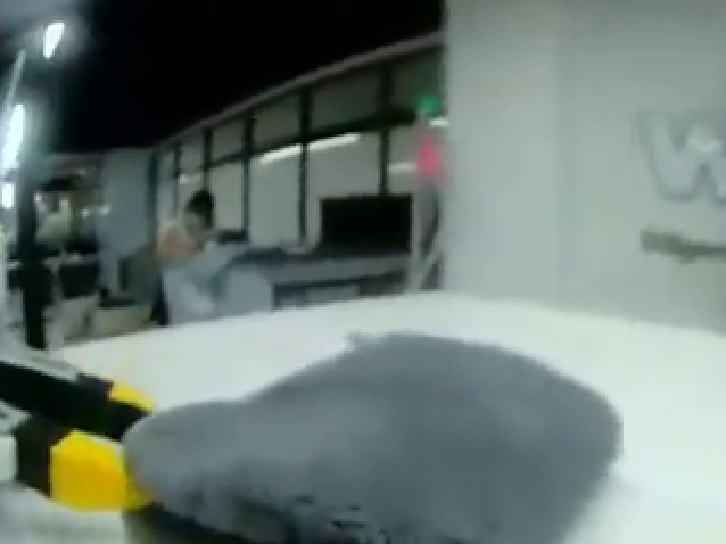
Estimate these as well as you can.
**Pick the nearer of point (617, 96) and point (388, 226). Tell me briefly.**
Going with point (617, 96).

**If I'm looking through this camera, how far away is point (413, 233), in meters? Tell me briefly.**
Looks like 3.27 metres.

**Give me the range from the camera to point (549, 210). [meters] Tell me briefly.**
Looks like 2.68 metres.

**Nearer to camera: point (554, 135), or point (130, 165)? Tell me briefly.**
Closer: point (554, 135)

**What's the range from the camera to point (640, 533), in meters? Tell me briefly.**
Close to 0.17 metres.

